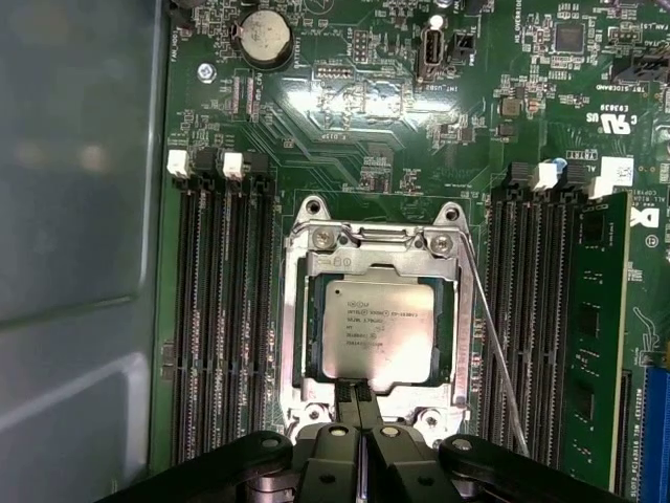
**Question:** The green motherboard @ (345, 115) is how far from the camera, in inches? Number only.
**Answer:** 6.7

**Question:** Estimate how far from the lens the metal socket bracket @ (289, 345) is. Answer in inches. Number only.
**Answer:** 6.7

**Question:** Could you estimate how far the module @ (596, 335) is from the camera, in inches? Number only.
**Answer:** 5.8

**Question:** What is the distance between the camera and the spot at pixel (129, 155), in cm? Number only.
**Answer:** 15.1

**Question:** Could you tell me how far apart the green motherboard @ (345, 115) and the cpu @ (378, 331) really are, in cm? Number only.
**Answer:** 8.8

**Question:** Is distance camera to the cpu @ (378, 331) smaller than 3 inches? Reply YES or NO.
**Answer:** NO.

